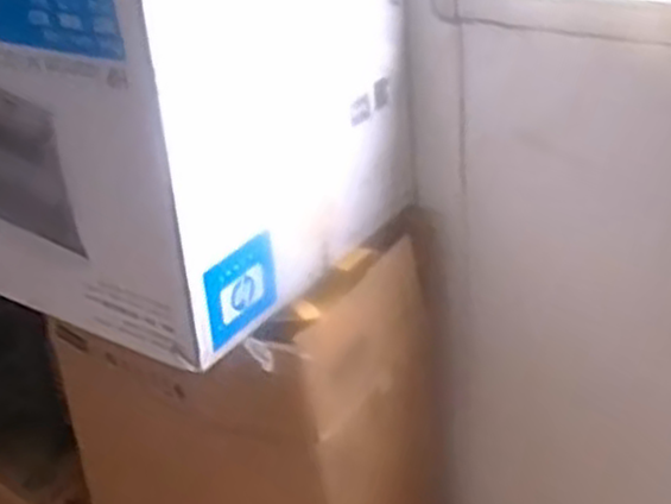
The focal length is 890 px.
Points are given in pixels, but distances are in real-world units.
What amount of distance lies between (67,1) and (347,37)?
0.303 m

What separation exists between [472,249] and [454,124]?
15.1 centimetres

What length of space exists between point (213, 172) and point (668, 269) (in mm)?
496

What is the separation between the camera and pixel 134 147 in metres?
0.720

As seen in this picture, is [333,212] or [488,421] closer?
[333,212]

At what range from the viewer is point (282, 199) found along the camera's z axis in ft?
2.786

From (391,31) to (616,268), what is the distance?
352 millimetres

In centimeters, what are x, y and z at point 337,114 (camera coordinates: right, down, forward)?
(0.2, -13.9, 89.5)

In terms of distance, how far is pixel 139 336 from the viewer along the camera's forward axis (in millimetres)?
841

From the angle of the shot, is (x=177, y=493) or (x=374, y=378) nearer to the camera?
(x=374, y=378)

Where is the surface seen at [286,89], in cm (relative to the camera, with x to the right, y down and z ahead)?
(-4.6, -15.4, 83.1)

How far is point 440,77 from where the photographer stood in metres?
0.995

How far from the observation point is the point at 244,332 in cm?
85.1

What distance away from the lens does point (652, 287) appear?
37.75 inches

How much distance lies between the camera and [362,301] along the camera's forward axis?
904 millimetres

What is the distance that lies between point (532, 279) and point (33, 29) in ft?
1.998

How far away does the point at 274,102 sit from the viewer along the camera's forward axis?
2.695 feet

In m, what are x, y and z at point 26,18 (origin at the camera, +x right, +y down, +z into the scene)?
(-0.257, -0.194, 0.718)

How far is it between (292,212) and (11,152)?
0.274m

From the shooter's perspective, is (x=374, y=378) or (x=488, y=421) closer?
(x=374, y=378)

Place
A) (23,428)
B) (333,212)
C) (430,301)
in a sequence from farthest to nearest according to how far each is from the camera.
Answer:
(23,428) > (430,301) > (333,212)

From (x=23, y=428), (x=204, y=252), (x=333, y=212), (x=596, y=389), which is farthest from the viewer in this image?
(x=23, y=428)

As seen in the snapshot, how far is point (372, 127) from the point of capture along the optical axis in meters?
0.952
